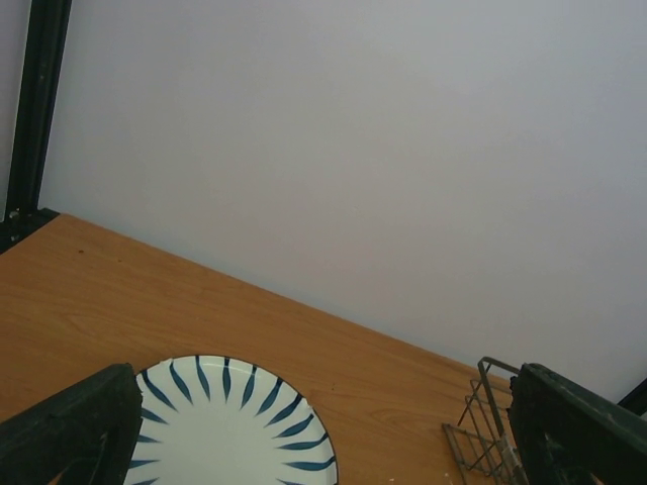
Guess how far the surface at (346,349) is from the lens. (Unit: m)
roughly 0.632 m
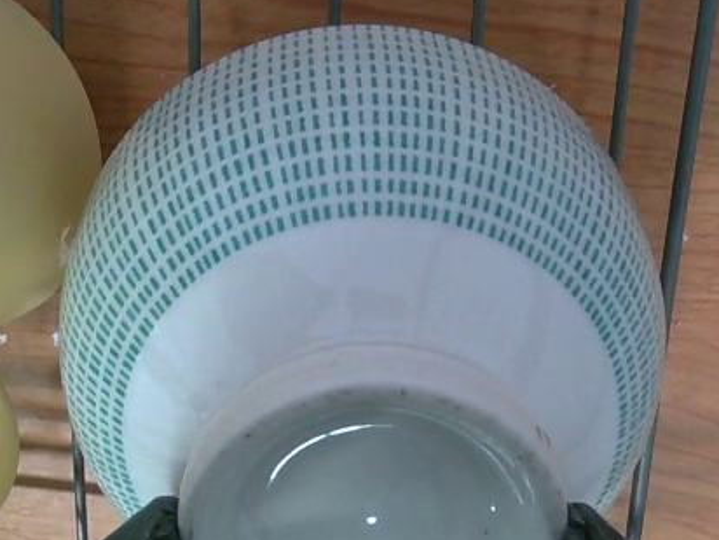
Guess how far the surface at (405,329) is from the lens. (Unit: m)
roughly 0.086 m
